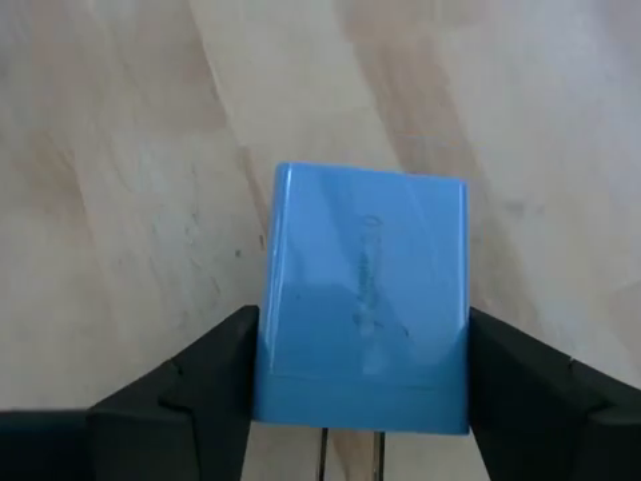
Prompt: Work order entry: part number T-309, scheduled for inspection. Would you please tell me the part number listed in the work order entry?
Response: The part number listed is T-309.

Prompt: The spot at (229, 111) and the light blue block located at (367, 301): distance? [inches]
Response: About 3.0 inches.

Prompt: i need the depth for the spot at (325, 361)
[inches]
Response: About 3.5 inches.

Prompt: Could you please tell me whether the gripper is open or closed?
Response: The gripper appears to be closed on an object between its fingers.

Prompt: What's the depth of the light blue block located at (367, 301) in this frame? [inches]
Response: About 3.6 inches.

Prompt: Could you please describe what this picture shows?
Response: The picture shows a glossy blue, box-shaped object between two black gripper fingers, above a light wooden surface.

